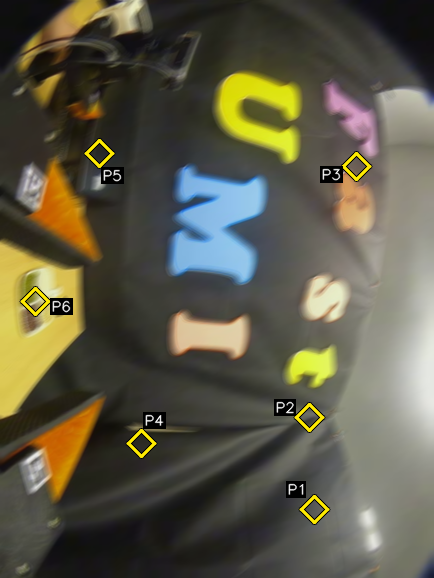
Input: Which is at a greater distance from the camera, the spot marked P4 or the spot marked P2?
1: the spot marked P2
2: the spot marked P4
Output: 1
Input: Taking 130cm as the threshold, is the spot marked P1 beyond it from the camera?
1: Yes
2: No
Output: 2
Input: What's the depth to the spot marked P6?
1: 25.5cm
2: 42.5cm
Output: 2
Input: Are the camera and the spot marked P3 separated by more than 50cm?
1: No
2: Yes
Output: 2
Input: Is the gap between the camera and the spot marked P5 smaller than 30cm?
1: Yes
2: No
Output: 2
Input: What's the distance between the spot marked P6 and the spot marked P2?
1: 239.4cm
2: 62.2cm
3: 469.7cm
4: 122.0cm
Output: 4
